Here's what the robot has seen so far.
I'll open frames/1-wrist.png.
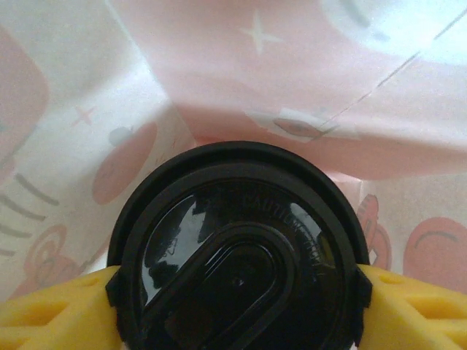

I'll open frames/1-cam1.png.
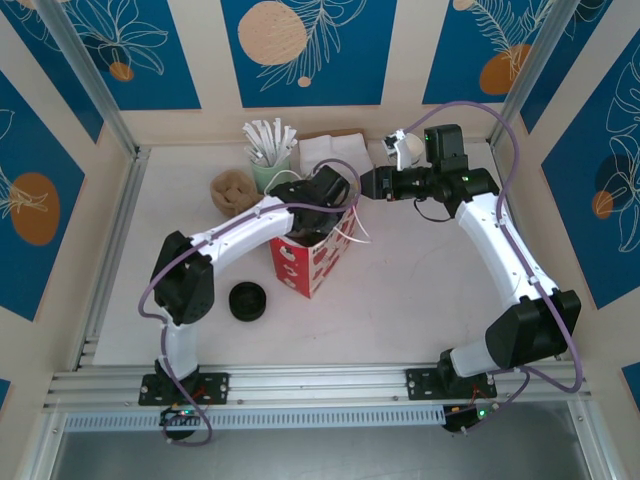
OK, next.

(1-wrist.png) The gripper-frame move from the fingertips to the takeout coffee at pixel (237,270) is 0 mm left, 11 mm up and 6 mm back.
